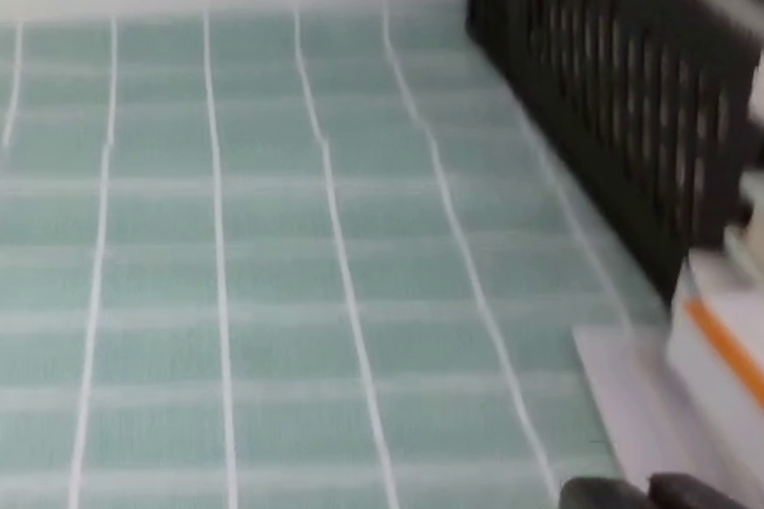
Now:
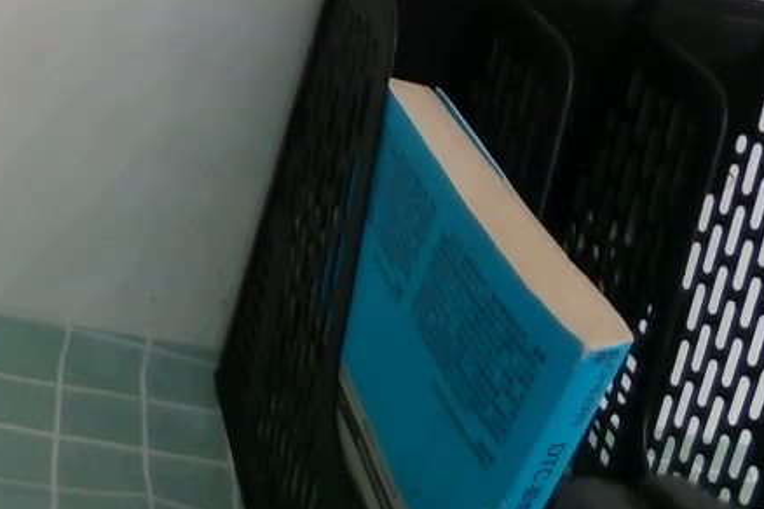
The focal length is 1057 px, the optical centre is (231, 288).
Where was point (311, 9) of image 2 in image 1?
out of view
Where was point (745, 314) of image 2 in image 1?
out of view
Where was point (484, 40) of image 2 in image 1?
out of view
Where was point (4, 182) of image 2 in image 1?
out of view
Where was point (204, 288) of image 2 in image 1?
out of view
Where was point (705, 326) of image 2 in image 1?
out of view
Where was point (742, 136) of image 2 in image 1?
out of view
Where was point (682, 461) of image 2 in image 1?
out of view
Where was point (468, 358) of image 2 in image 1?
out of view
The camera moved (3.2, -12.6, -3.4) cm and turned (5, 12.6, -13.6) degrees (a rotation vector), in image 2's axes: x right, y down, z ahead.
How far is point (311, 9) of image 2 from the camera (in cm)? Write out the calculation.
Same point in image 1: out of view, so can't triangulate
Estimated depth ≈ 52.8 cm
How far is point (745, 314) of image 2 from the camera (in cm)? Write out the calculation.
Same point in image 1: out of view, so can't triangulate
Estimated depth ≈ 55.8 cm
